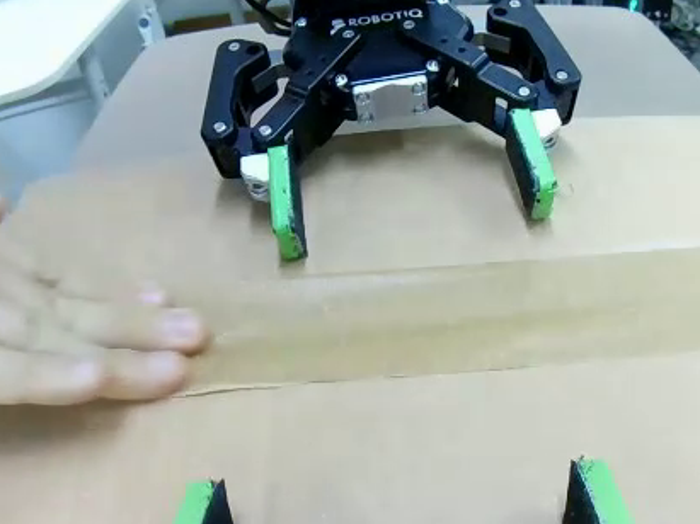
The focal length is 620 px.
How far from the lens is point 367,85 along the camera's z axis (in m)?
0.234

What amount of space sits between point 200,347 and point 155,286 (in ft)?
0.121

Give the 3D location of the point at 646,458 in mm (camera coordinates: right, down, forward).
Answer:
(80, 52, 147)

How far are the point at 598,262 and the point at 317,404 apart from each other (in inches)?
4.23

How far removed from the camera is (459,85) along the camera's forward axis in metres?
0.239

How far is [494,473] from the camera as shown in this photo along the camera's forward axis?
0.151 meters

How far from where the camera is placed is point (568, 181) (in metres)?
0.238

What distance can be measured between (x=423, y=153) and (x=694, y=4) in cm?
355.1

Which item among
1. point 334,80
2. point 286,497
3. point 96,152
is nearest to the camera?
point 286,497

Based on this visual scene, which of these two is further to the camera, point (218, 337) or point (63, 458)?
point (218, 337)

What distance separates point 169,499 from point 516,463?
0.311 feet

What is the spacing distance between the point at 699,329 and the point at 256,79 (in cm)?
19.4

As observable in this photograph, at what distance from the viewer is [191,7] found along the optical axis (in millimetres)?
3091

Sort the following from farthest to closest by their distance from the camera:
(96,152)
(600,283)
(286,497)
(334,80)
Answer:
1. (96,152)
2. (334,80)
3. (600,283)
4. (286,497)

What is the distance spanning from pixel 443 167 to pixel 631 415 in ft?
0.434

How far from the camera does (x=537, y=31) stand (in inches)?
9.21

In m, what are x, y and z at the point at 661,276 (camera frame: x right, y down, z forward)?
(0.107, 0.004, 0.194)

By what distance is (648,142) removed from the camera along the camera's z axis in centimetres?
25.3

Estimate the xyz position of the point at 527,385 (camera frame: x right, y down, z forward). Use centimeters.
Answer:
(5.1, 3.5, 17.1)

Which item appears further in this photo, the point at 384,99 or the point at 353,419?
the point at 384,99

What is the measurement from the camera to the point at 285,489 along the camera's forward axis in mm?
156

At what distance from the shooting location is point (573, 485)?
12.5cm

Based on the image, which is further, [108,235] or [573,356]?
[108,235]
